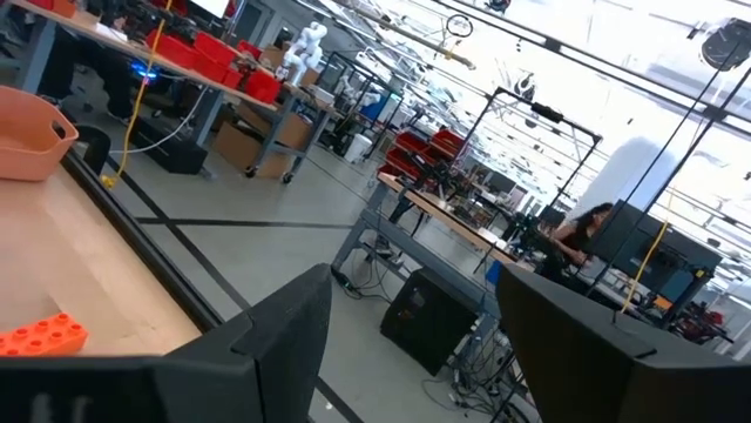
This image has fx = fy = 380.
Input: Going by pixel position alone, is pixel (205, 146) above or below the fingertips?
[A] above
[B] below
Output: A
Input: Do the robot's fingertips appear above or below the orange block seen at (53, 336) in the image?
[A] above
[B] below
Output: A
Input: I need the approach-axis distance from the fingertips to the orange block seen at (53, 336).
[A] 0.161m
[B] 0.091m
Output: A
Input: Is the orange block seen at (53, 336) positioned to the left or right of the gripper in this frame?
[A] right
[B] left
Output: B
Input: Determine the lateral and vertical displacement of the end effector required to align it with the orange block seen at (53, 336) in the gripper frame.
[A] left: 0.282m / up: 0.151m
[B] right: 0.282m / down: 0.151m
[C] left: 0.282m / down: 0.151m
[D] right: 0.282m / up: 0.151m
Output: C
